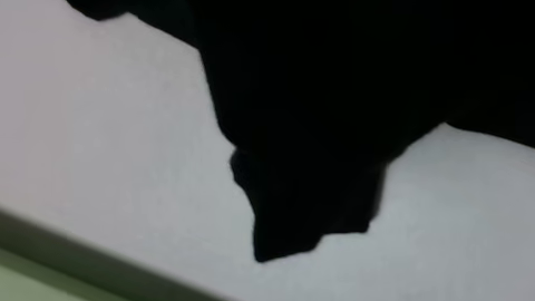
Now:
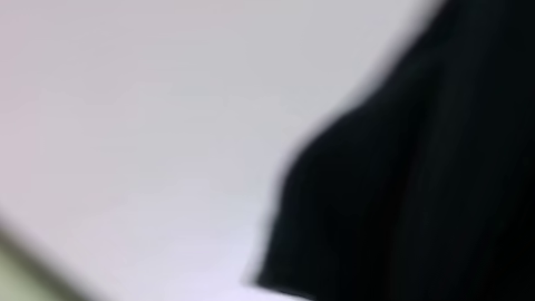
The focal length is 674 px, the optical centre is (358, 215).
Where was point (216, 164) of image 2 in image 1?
out of view
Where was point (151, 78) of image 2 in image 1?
out of view
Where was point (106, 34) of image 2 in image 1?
out of view
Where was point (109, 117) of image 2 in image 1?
out of view
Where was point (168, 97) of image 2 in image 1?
out of view
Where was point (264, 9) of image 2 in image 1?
out of view
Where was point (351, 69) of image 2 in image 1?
out of view
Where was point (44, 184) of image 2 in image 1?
out of view
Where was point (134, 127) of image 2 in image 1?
out of view
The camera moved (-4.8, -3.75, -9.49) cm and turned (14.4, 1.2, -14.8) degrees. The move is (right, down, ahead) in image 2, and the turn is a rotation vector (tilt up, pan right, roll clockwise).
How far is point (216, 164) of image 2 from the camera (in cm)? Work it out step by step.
Same point in image 1: out of view, so can't triangulate
Estimated depth: about 29.4 cm
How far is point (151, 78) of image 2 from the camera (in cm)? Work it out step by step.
Same point in image 1: out of view, so can't triangulate
Estimated depth: about 30.2 cm
